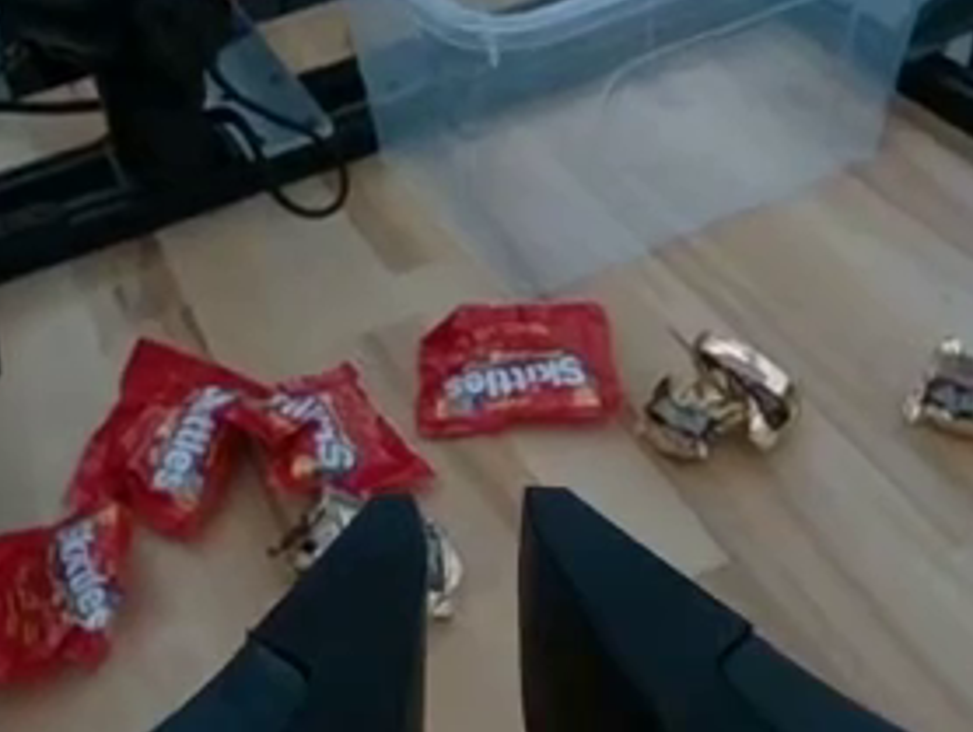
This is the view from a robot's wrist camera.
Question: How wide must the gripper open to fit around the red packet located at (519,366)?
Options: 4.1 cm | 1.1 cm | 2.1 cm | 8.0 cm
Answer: 8.0 cm

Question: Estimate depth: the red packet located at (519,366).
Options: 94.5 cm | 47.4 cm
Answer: 47.4 cm

